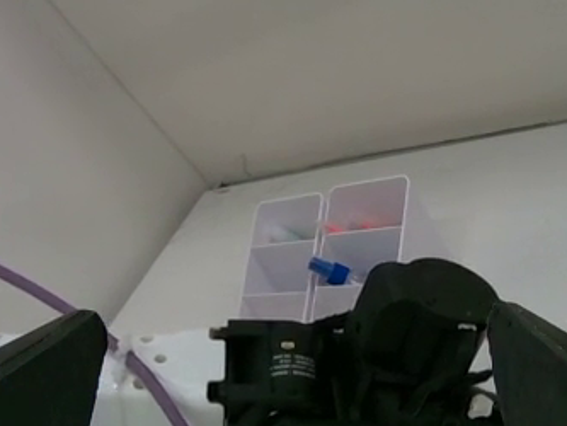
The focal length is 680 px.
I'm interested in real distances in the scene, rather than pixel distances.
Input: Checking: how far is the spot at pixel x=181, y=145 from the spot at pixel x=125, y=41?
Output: Roughly 8.3in.
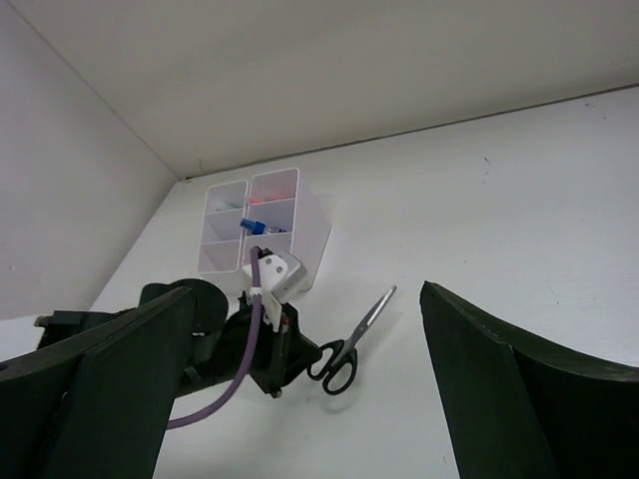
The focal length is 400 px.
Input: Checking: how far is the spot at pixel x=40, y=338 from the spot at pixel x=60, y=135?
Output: Roughly 29.6in.
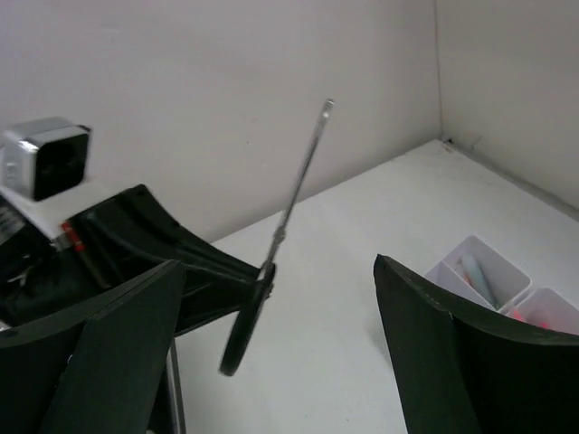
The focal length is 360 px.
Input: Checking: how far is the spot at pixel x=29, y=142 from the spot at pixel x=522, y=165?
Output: Roughly 30.0in.
